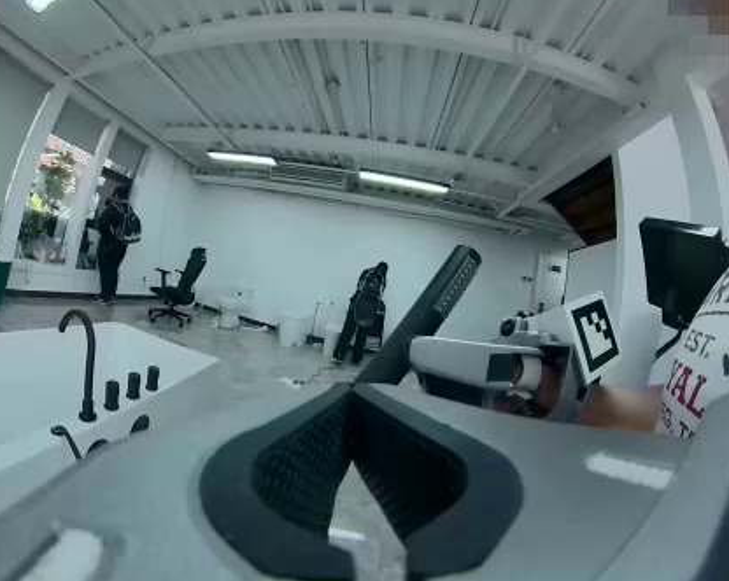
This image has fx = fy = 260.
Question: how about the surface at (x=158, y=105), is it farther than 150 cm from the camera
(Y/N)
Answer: Y

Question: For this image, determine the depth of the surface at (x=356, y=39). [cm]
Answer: 124.4 cm

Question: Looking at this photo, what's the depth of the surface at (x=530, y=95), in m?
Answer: 1.597 m

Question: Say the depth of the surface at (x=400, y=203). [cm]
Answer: 399.1 cm

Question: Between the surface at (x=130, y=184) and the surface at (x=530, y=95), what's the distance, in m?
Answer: 5.140 m

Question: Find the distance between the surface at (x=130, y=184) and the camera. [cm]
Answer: 294.4 cm

